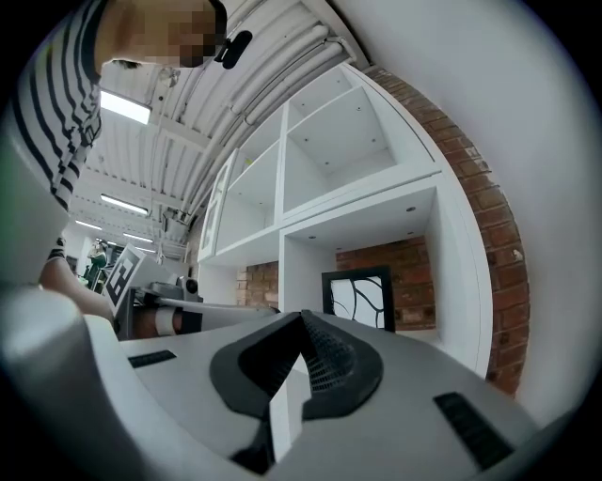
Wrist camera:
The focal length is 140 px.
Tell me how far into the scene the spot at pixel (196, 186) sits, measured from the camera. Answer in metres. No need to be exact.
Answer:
Depth: 2.14 m.
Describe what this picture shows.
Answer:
A fisheye view from a gripper shows a white shelving unit against brickwork, with a black-framed item on a shelf and a person in a striped top at the left.
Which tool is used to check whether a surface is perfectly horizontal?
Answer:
A spirit level
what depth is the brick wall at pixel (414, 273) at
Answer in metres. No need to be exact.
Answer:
It's 0.35 m away.
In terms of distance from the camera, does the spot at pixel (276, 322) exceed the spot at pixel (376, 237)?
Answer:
No.
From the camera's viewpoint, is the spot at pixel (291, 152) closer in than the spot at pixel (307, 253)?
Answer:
No.
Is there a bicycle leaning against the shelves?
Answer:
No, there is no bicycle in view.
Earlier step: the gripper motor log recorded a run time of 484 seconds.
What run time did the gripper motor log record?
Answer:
484 seconds
